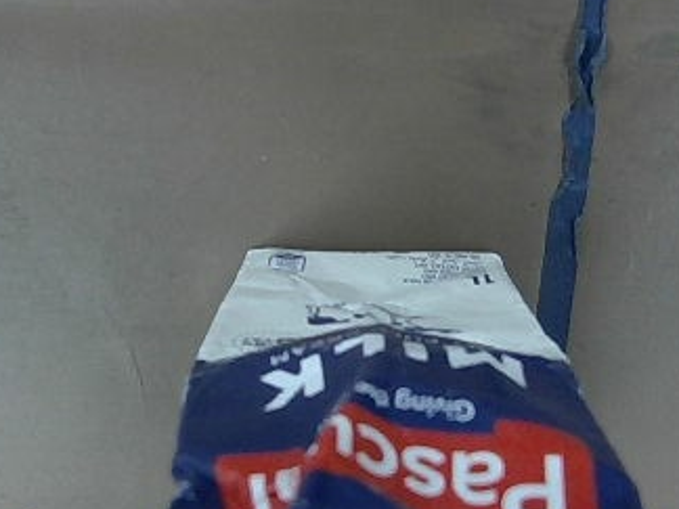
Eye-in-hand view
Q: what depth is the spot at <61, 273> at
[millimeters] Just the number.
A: 285
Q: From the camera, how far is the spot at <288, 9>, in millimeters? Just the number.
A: 271
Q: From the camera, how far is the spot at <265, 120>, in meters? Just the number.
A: 0.277
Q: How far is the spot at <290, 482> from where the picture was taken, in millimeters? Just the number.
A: 126
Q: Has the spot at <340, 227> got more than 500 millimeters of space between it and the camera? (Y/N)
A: N
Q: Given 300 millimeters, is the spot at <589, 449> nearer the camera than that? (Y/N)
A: Y
